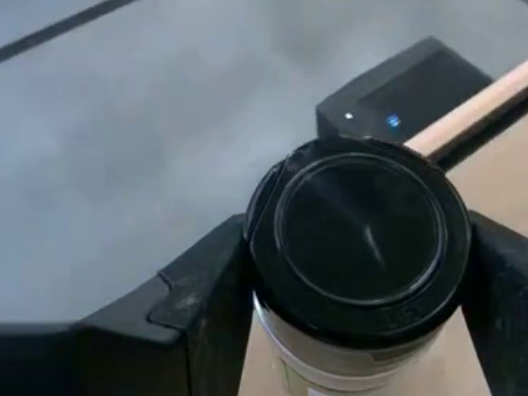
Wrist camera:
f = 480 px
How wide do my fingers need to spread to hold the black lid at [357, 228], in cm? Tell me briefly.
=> Side to side, the width of the black lid at [357, 228] is about 4.2 cm.
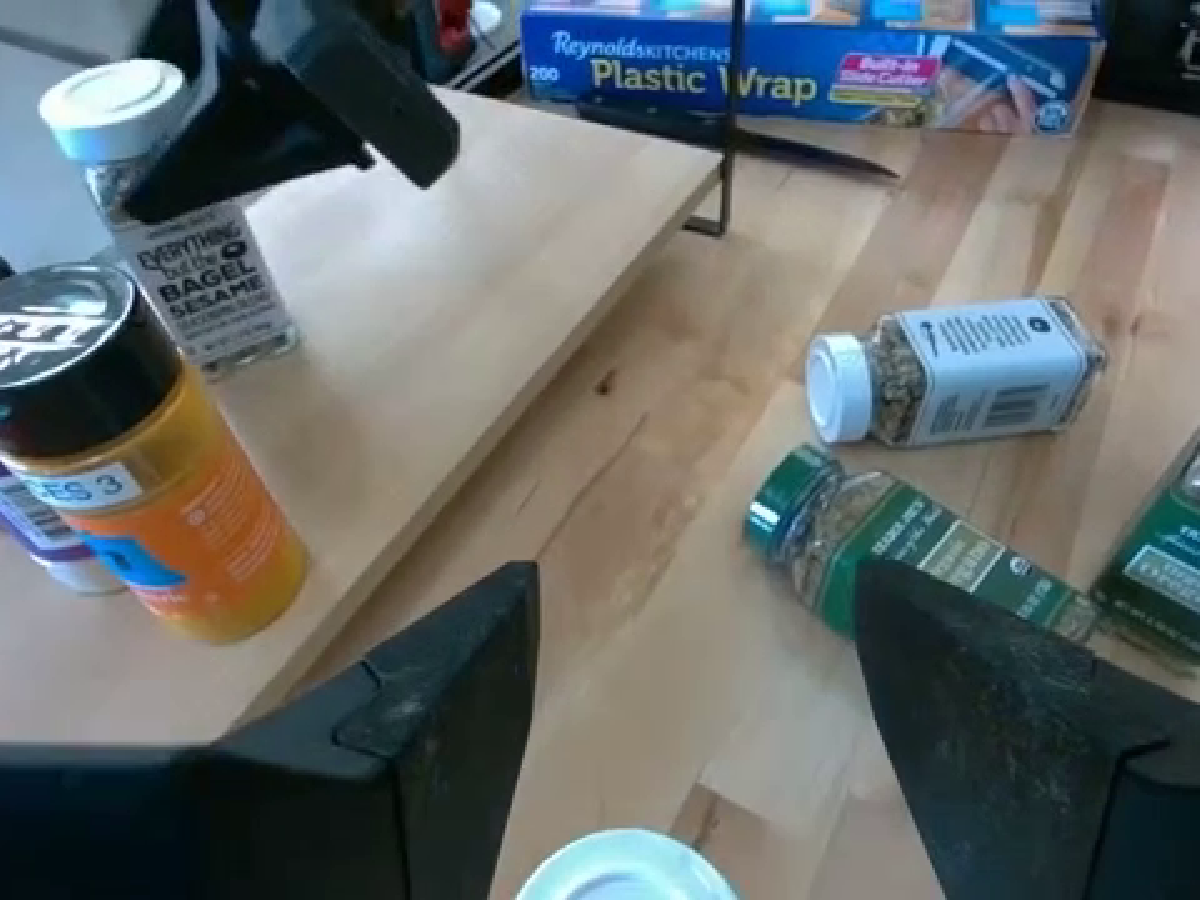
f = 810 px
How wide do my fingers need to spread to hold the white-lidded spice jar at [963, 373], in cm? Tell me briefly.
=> Side to side, the width of the white-lidded spice jar at [963, 373] is about 5.3 cm.
